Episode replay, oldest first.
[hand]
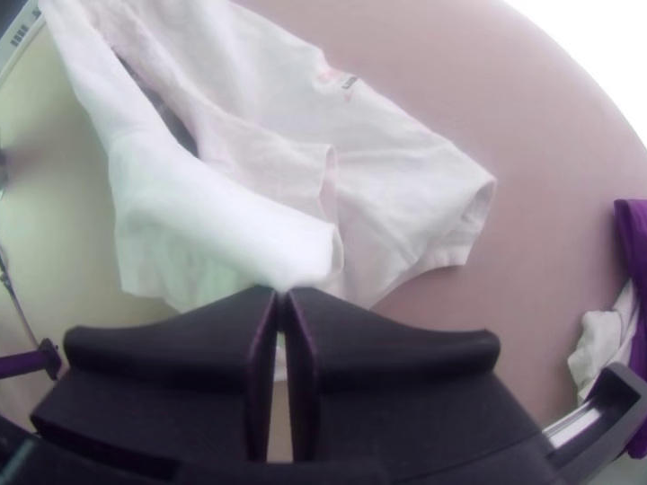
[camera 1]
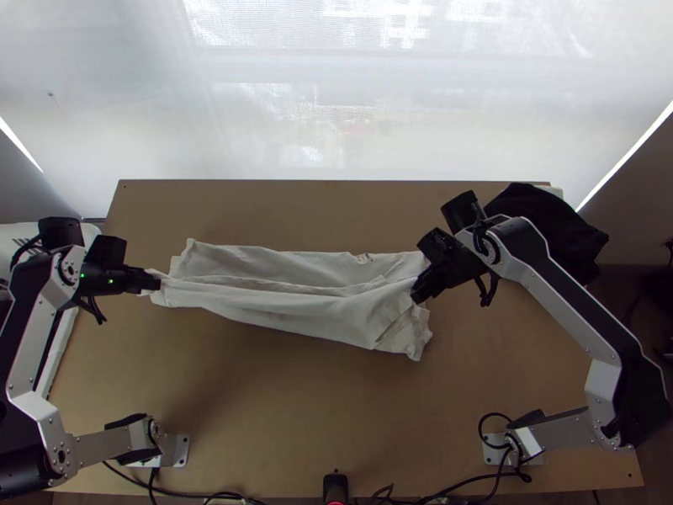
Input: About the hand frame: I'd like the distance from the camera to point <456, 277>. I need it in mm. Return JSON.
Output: {"result_mm": 237}
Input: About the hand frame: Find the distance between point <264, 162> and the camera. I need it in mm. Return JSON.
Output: {"result_mm": 215}
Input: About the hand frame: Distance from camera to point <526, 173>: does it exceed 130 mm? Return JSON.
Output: {"result": true}
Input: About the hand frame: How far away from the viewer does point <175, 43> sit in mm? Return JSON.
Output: {"result_mm": 224}
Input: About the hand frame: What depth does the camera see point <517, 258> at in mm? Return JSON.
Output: {"result_mm": 231}
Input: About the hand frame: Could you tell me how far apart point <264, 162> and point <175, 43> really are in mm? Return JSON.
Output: {"result_mm": 161}
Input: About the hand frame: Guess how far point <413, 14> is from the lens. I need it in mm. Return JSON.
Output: {"result_mm": 247}
